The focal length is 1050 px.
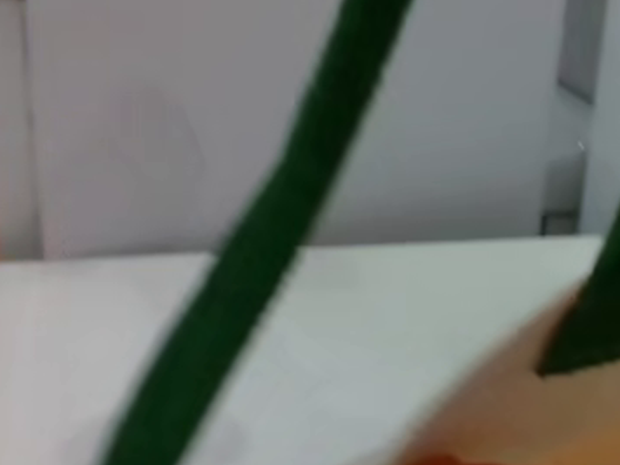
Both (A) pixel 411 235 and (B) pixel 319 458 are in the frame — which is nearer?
(B) pixel 319 458

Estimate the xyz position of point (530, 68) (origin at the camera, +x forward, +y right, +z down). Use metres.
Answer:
(0.767, 0.160, -0.120)

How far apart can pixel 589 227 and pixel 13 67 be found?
441 millimetres

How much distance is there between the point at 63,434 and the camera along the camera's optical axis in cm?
51.8

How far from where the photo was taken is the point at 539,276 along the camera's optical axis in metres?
0.698

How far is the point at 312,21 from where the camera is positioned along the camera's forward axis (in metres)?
0.733

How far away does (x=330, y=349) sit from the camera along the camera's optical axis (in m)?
0.596

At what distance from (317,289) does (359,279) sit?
32mm

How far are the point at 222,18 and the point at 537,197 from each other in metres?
0.271

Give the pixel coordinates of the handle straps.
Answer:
[251, 283]

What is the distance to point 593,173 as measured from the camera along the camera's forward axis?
818 mm

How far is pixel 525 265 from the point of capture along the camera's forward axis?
2.355 ft

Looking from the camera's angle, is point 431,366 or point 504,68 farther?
point 504,68

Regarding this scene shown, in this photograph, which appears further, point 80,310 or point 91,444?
point 80,310

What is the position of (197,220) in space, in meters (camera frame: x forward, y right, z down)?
(0.769, -0.080, -0.008)

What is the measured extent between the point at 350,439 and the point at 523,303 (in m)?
0.199

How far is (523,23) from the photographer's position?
0.754 metres

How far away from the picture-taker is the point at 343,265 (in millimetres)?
715
